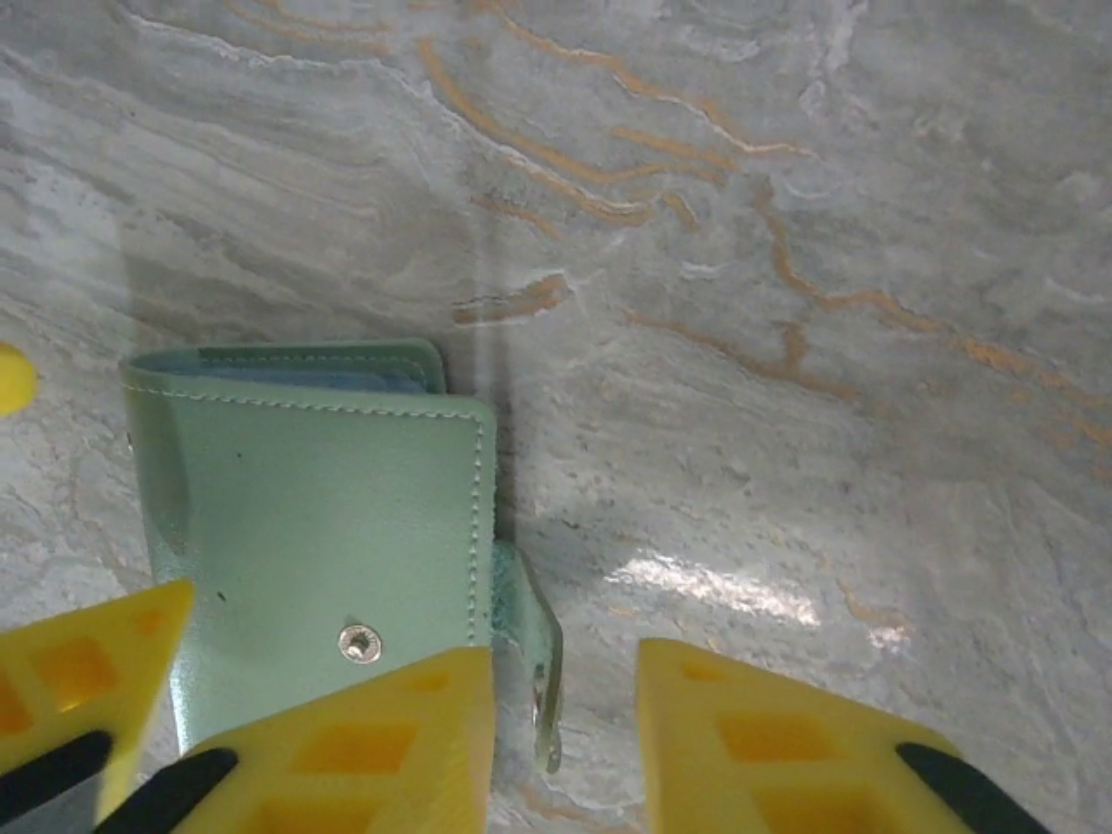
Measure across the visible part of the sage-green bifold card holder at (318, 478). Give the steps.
Real span ≈ 7.7 cm
Opposite edges: (152, 566), (521, 554)
Span in pixels = sqrt((521 - 152)^2 + (566 - 554)^2) = 369 px
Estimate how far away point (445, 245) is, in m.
0.132
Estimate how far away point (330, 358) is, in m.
0.142
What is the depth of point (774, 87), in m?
0.111
